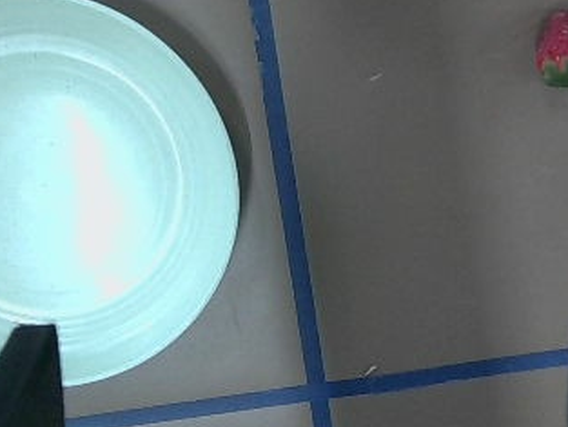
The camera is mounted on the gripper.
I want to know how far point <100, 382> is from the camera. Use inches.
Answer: about 18.2 inches
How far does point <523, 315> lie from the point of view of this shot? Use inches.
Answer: about 18.0 inches
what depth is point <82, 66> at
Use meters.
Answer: about 0.405 meters
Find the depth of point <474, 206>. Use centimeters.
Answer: about 43.8 centimeters
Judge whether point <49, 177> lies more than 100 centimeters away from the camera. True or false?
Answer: false
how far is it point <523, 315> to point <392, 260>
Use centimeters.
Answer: about 7.5 centimeters
